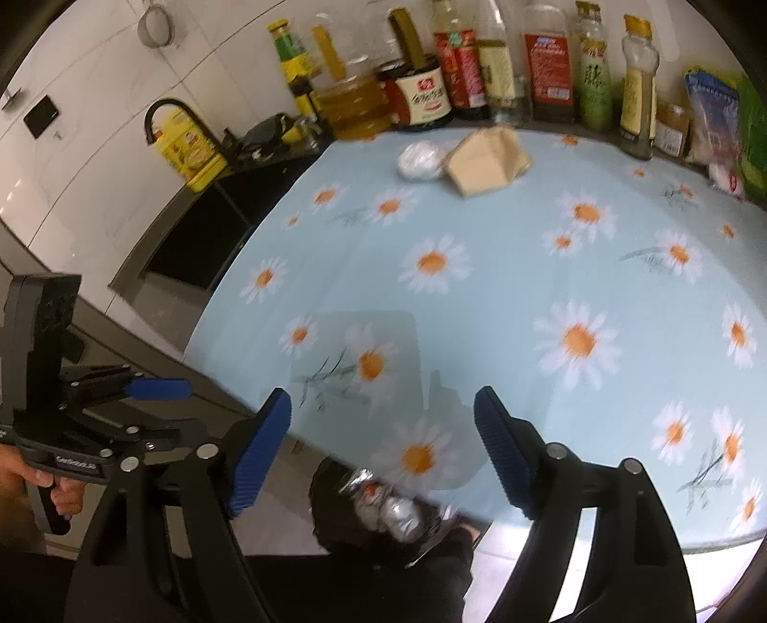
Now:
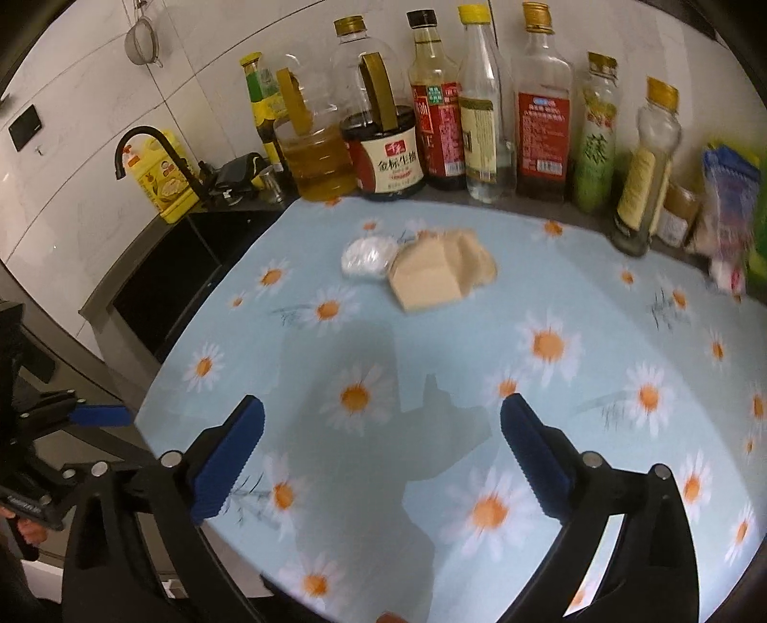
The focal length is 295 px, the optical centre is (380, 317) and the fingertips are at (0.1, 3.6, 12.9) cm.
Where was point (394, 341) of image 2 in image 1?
[458, 219]
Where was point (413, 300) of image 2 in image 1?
[469, 184]
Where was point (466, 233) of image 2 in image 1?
[505, 128]
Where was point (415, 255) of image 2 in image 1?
[465, 147]
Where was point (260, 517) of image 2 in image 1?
[345, 395]
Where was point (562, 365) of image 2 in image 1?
[602, 226]
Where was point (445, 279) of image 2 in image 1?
[492, 166]
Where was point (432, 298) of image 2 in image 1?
[484, 184]
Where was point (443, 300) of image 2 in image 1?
[492, 186]
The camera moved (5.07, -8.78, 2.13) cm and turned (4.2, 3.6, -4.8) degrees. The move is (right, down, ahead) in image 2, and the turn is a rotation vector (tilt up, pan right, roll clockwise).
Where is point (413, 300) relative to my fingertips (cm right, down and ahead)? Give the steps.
In image 1: (469, 184)
Lens distortion: too large to triangulate
Estimated depth ≈ 24.5 cm
Right of the camera = (x - centre x) × depth / focal length = (413 - 380) × 24.5 / 295 = 2.7 cm
Down from the camera = (y - centre y) × depth / focal length = (300 - 317) × 24.5 / 295 = -1.4 cm
Offset = (right, down, depth) - fingertips = (2.7, -1.4, 24.5) - (0.1, 3.6, 12.9) = (2.6, -5.0, 11.6) cm
Between the fingers? no
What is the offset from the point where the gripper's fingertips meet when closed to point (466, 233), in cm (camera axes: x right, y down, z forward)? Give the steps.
In image 1: (505, 128)
Lens distortion: too large to triangulate
Estimated depth ≈ 21.8 cm
Right of the camera ≈ 6.8 cm
Down from the camera ≈ -6.7 cm
Offset = (right, down, depth) - fingertips = (6.8, -6.7, 21.8) - (0.1, 3.6, 12.9) = (6.7, -10.3, 8.9) cm
Between the fingers? no
